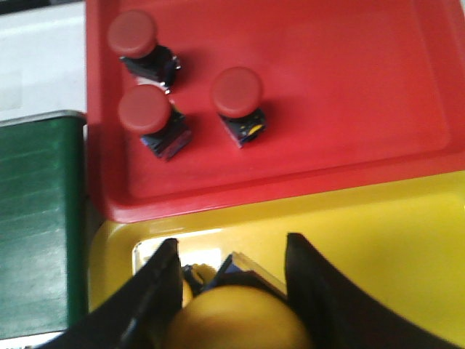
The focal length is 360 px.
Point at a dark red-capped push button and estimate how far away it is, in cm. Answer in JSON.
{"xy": [144, 110], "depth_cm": 25.6}
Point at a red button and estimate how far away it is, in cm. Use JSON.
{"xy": [133, 32], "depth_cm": 27.5}
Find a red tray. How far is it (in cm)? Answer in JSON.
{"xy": [362, 75], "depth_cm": 33.1}
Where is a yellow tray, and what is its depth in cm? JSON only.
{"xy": [393, 235], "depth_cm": 29.7}
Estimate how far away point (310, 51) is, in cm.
34.1
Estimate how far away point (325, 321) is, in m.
0.073
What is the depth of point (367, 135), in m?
0.317
